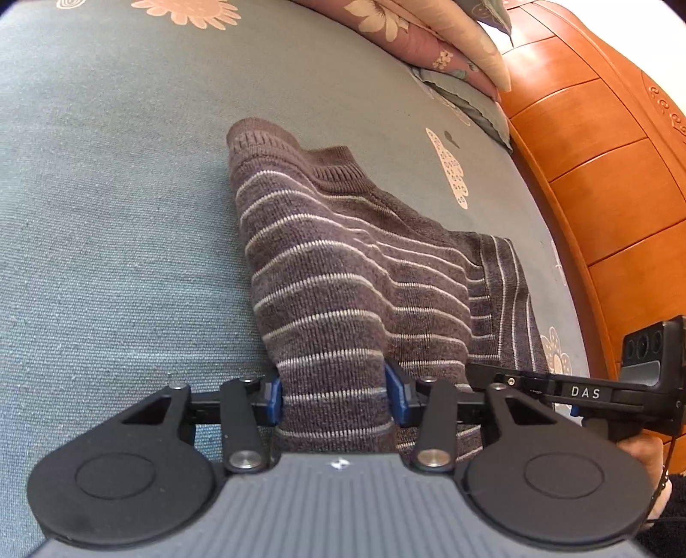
**I need to know which is nearer the camera, point [186, 328] or point [447, 110].**
point [186, 328]

**Along the viewing direction, how far away is point [105, 462]?**
49 mm

**Could you work out the distance between point [507, 438] and point [127, 92]?**
226 mm

**Point [507, 438] or point [363, 208], which one's closer?**
point [507, 438]

**how far is point [105, 462] from point [366, 66] in real life**
479 mm

**Tell me how far into the scene point [366, 66] sits, measured from the camera.**
365 mm

